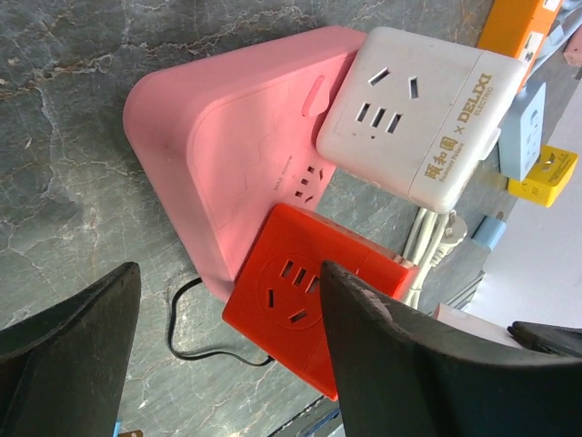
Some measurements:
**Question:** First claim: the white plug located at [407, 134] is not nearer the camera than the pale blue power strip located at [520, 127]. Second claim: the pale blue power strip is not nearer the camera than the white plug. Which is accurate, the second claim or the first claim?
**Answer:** The second claim.

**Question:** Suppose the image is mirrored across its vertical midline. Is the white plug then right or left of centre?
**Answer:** Left.

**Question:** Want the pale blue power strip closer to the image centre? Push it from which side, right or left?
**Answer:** Right.

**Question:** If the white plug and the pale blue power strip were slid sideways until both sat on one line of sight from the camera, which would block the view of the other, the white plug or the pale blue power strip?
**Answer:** The white plug.

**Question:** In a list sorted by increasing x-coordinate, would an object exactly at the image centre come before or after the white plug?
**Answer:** Before.

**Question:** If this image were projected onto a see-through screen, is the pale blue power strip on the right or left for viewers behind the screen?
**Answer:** Left.

